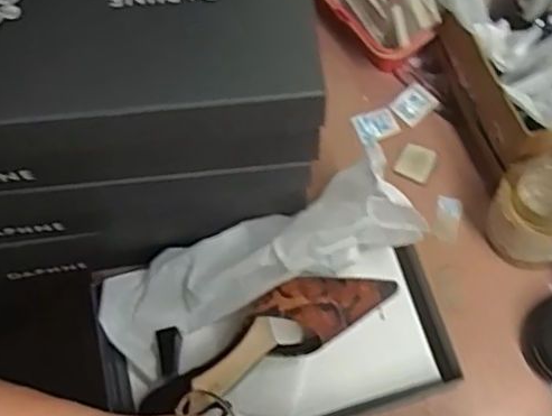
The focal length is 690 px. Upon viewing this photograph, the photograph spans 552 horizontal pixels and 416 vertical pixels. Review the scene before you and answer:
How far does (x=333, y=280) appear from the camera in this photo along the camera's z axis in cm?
60.2

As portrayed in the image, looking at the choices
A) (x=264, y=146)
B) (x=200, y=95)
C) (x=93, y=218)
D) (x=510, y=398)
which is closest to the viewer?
(x=200, y=95)

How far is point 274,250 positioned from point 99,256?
189 mm

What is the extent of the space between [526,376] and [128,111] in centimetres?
44.3

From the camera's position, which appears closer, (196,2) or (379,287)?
(196,2)

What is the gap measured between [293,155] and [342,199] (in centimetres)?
6.5

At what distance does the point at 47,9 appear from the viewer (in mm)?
478

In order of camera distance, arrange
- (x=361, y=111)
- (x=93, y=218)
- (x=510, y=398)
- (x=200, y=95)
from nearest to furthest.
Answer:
(x=200, y=95), (x=93, y=218), (x=510, y=398), (x=361, y=111)

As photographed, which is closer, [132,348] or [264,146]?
[264,146]

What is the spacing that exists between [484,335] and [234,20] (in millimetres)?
395

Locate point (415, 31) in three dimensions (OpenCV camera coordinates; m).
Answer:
(0.150, -0.188, 0.718)

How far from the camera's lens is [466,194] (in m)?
0.726

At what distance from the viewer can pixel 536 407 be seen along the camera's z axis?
24.81 inches

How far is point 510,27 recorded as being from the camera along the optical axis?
677 mm

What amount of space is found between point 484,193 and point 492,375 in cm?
19.1

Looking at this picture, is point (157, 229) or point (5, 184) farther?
point (157, 229)

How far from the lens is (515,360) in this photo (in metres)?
0.648

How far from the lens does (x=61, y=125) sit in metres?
0.446

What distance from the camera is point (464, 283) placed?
26.51 inches

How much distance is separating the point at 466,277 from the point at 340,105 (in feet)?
0.817

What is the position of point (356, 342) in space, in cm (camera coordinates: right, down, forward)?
(7.8, 12.8, 66.2)

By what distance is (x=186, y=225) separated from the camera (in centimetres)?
60.9

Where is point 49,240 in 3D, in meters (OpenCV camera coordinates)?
(-0.195, 0.027, 0.617)
